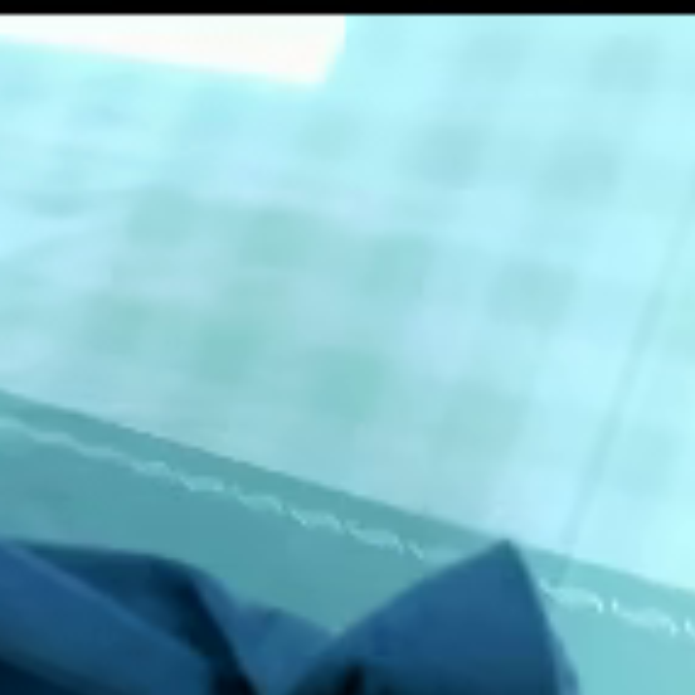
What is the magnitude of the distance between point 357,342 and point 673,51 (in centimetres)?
24.6

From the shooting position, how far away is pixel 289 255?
681 mm

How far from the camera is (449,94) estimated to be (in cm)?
70.3

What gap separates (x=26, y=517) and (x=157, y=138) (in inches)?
10.20

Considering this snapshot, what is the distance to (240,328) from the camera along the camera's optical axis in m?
0.672

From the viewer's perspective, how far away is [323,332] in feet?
2.148

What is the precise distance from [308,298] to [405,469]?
122 millimetres

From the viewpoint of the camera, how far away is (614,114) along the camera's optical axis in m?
0.673

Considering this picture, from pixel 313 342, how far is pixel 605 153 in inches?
7.75

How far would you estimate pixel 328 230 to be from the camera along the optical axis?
0.681 metres

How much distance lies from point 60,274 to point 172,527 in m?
0.190

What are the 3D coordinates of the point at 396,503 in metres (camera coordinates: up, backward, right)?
(-0.085, -0.608, 0.027)

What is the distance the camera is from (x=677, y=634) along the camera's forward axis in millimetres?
542

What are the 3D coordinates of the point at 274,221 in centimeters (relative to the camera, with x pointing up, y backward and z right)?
(7.7, -69.2, -4.5)

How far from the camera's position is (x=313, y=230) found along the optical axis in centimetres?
68.3

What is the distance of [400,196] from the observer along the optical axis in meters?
0.679

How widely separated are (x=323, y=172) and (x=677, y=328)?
23.1 centimetres

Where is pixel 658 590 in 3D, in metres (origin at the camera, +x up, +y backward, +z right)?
(-0.121, -0.554, 0.154)
